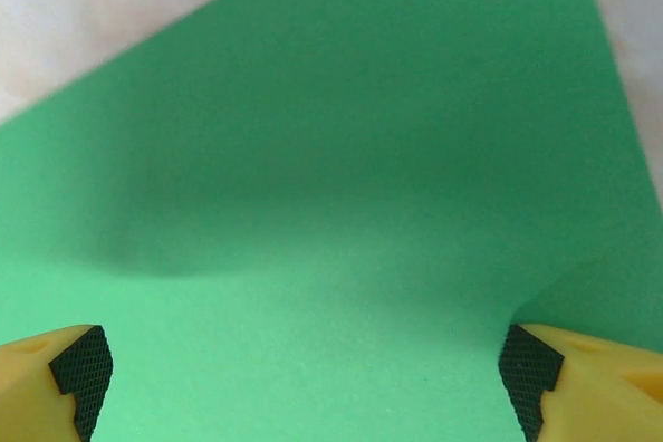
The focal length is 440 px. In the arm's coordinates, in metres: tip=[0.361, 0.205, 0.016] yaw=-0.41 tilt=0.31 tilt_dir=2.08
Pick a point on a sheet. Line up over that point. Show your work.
Sheet: pixel (317, 154)
Spot straight below the gripper: (317, 324)
Gap right in the image ≈ 0.000 m
Gap up in the image ≈ 0.040 m
Image right, in the arm's axes = (cos(yaw), sin(yaw)) = (cos(-0.41), sin(-0.41)) = (0.917, -0.399)
Image up, in the arm's axes = (-sin(yaw), cos(yaw)) = (0.399, 0.917)
Move = gap right * image right + gap up * image up = 0.000 * (0.917, -0.399) + 0.040 * (0.399, 0.917) = (0.016, 0.037) m
Goal = tip + move = (0.361, 0.205) + (0.016, 0.037) = (0.377, 0.242) m
Distance to move = sqrt(0.016^2 + 0.037^2) = 0.040 m
Lined up to begin with (within 0.02 m)? 0.040 >= 0.02, so no
